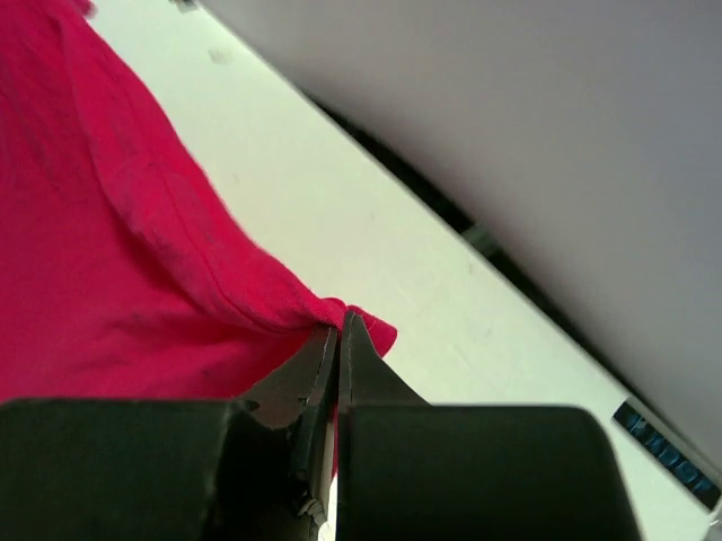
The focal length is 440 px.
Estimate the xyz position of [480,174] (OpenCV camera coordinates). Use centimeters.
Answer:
(14.0, -12.2, 51.9)

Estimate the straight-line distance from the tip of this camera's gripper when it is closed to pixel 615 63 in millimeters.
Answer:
336

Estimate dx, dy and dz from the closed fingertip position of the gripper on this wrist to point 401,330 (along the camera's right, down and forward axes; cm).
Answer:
(4.8, 3.9, 31.1)

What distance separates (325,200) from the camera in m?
0.55

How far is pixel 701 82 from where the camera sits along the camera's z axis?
0.997 ft

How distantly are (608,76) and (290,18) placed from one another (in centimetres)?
47.0

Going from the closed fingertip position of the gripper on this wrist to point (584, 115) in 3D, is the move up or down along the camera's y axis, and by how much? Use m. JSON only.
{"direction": "up", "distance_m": 0.158}

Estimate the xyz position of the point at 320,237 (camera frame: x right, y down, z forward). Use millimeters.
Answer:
(-47, -46, 514)

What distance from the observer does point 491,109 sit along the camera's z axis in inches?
18.06

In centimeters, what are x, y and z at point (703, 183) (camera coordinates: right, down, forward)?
(26.0, -7.2, 33.1)

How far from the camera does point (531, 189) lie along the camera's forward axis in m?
0.47

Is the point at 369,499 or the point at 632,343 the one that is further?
the point at 632,343

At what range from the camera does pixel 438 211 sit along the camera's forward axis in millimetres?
574

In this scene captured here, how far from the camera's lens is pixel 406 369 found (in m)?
0.44

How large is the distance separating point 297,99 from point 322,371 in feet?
2.04

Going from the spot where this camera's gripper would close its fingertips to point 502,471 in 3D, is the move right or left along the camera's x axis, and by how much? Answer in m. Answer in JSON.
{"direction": "right", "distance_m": 0.016}

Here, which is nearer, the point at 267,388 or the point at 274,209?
the point at 267,388

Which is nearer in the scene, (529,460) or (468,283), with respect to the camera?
(529,460)

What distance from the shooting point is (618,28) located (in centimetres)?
32.8

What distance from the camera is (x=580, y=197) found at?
16.74 inches

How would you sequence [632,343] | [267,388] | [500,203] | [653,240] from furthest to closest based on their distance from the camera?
[500,203]
[632,343]
[653,240]
[267,388]

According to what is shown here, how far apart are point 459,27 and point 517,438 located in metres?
0.49

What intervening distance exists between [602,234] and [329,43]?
1.434 ft

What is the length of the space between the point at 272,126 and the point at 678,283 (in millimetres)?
505

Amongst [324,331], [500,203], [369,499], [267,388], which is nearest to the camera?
[369,499]

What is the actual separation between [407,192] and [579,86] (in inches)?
9.46

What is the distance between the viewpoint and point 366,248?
513 mm
